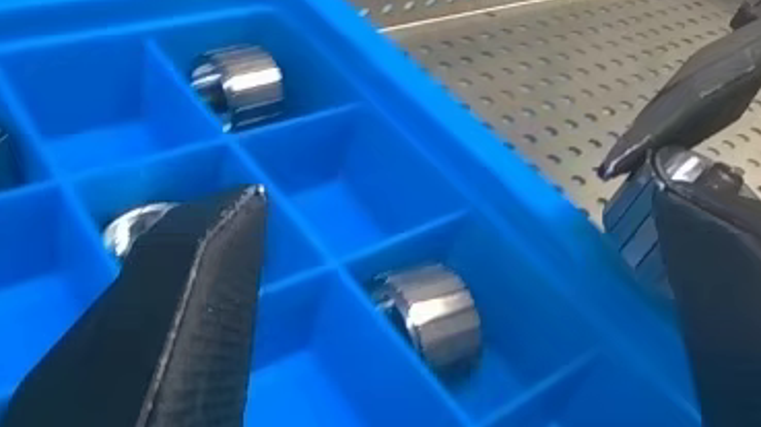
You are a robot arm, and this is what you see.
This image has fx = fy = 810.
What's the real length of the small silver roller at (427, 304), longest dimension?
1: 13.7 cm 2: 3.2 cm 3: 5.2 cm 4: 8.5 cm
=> 2: 3.2 cm
